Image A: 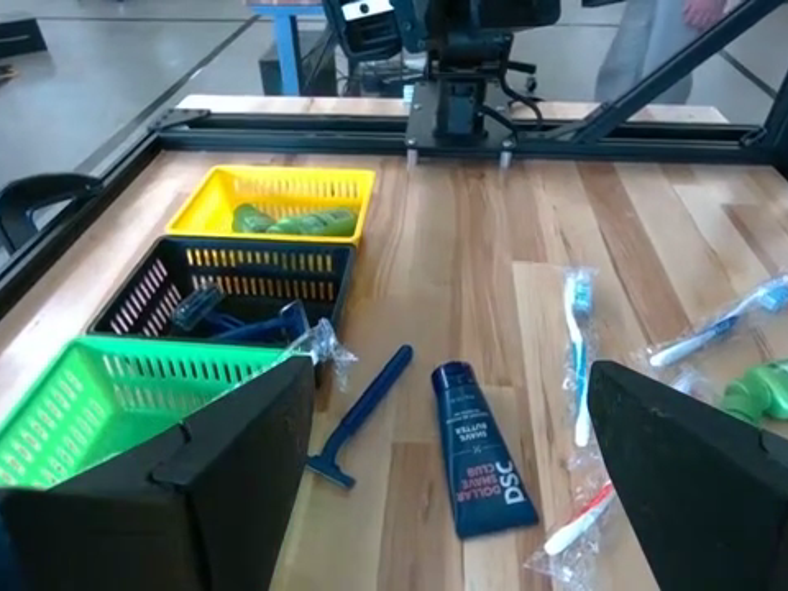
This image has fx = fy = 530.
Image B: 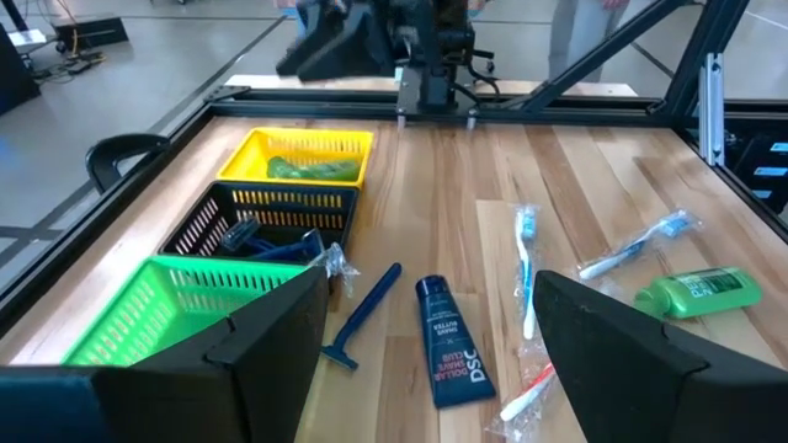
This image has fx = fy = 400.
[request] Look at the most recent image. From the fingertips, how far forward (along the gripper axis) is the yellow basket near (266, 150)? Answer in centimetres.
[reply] around 40.8 cm
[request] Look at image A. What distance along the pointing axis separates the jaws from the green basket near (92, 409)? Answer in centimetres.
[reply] around 18.6 cm
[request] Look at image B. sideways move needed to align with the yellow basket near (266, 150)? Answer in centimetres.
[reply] left 17.6 cm
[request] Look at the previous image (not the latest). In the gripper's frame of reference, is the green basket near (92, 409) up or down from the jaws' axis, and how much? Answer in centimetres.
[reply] down 11.9 cm
